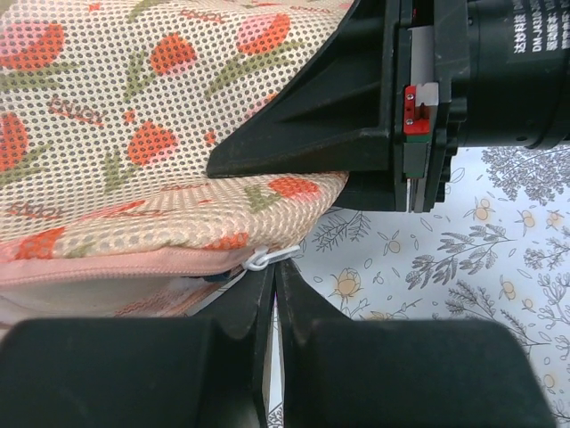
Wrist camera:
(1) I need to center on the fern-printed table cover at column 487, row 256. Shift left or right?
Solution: Right.
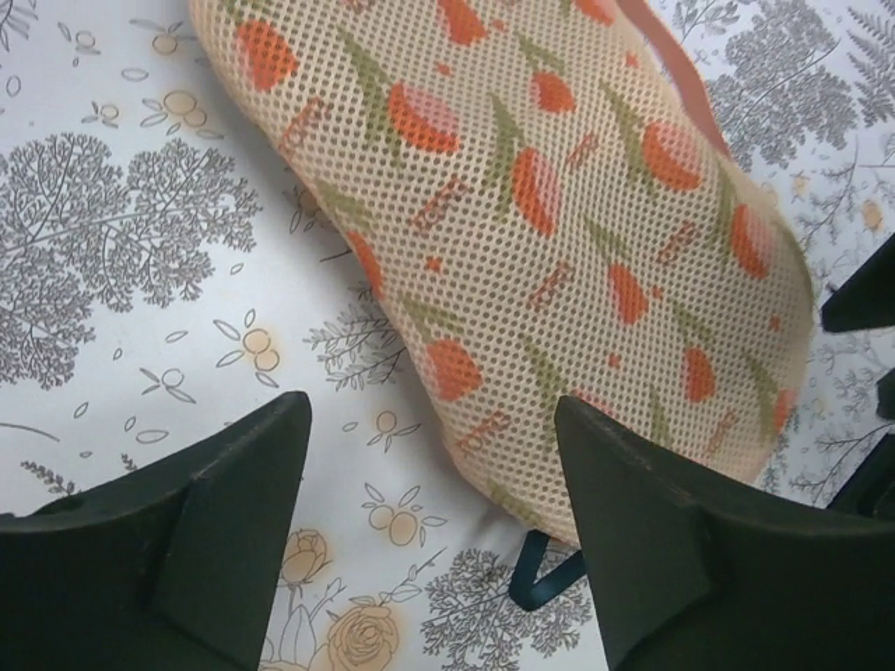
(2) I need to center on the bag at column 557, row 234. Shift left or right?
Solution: Right.
